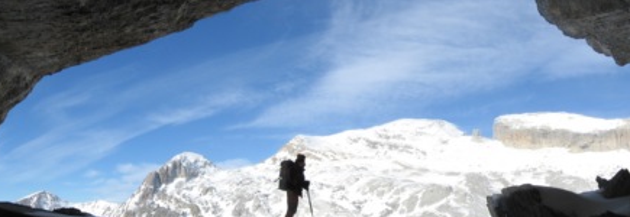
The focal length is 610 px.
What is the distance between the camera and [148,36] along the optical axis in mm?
19130

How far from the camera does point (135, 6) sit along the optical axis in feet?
54.8

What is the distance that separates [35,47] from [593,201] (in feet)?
51.2

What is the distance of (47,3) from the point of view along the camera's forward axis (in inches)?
599

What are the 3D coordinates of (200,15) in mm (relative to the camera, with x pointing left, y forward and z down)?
(3445, 18576, -2809)

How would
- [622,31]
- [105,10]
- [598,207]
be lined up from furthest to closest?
1. [622,31]
2. [105,10]
3. [598,207]

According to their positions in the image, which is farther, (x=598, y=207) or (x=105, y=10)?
(x=105, y=10)

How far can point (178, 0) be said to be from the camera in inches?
670

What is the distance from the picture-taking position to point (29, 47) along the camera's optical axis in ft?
58.9

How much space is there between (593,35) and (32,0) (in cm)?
1773

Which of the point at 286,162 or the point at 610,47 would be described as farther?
the point at 610,47

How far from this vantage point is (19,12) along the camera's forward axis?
1553 centimetres

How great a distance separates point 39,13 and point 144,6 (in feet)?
8.58

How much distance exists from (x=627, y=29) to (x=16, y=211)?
58.7 ft

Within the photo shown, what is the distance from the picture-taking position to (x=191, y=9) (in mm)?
17907

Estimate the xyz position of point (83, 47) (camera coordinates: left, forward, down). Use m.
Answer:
(7.09, 18.90, -1.88)

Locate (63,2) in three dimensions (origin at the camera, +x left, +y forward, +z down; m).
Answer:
(6.22, 15.29, -2.63)

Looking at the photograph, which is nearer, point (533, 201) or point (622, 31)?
point (533, 201)

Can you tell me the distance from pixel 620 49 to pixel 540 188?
10.1m

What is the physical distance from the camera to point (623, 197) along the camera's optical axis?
46.4 feet

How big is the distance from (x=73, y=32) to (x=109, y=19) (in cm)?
124

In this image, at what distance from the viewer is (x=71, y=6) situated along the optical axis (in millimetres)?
15627

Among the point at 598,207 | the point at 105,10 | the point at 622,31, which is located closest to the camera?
the point at 598,207
